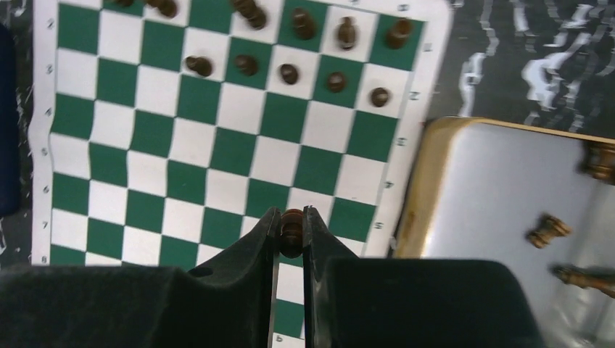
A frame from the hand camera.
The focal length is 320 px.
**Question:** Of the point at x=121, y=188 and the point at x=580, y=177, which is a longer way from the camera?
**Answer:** point at x=121, y=188

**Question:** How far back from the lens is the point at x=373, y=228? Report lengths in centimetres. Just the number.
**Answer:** 27.3

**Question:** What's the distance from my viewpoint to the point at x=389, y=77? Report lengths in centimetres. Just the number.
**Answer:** 24.7

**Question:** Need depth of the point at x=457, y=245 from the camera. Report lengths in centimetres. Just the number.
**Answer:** 26.7

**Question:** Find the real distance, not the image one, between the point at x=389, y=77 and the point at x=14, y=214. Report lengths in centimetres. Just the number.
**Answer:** 37.4

